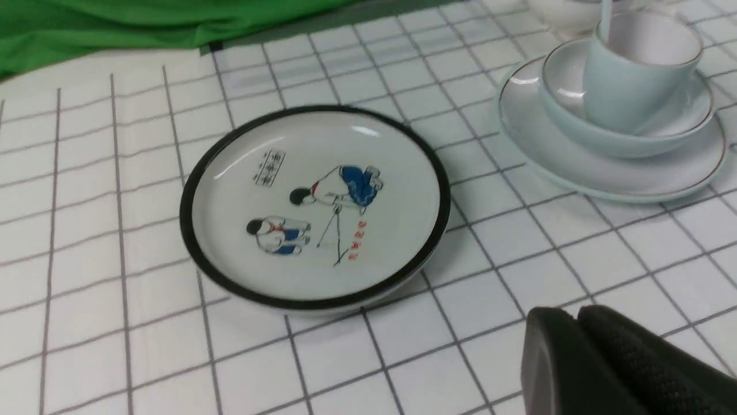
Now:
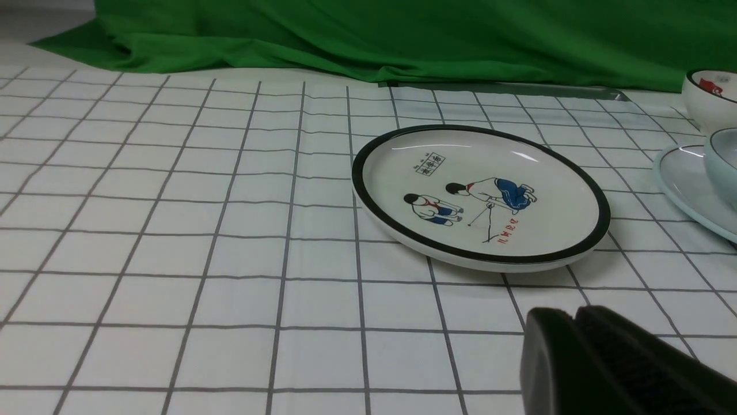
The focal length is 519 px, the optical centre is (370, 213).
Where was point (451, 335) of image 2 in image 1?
[313, 401]
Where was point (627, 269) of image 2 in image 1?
[474, 248]
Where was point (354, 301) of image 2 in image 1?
[210, 393]
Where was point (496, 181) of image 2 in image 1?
[341, 171]
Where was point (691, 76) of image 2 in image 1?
out of view
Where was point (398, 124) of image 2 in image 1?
[230, 113]
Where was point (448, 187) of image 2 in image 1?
[292, 196]
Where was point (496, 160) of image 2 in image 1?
[338, 141]
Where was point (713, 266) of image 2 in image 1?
[554, 215]
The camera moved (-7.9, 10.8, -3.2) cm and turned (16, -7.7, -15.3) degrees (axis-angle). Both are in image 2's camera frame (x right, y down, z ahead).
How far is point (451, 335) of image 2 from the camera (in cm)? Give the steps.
Same point in image 1: (313, 401)
Lens distortion: small
Corrected for the turn = (313, 401) rotated by (-16, 7.7, 15.3) degrees = (304, 566)
Parallax in y = 566 - 335 = 231 px
Pixels from centre = 566 - 213 = 353 px
Depth = (focal length × move down - pixels from centre × move ahead) / parallax = (519 × 10.8 - 353 × (-3.2)) / 231 = (5605.2 - (-1129.6)) / 231 = 6734.8 / 231 = 29.2 cm
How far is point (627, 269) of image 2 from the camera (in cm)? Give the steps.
Same point in image 1: (474, 248)
Lens distortion: small
Corrected for the turn = (474, 248) rotated by (-16, 7.7, 15.3) degrees = (523, 443)
Parallax in y = 443 - 269 = 174 px
Pixels from centre = 443 - 213 = 230 px
Depth = (focal length × move down - pixels from centre × move ahead) / parallax = (519 × 10.8 - 230 × (-3.2)) / 174 = (5605.2 - (-736)) / 174 = 6341.2 / 174 = 36.4 cm
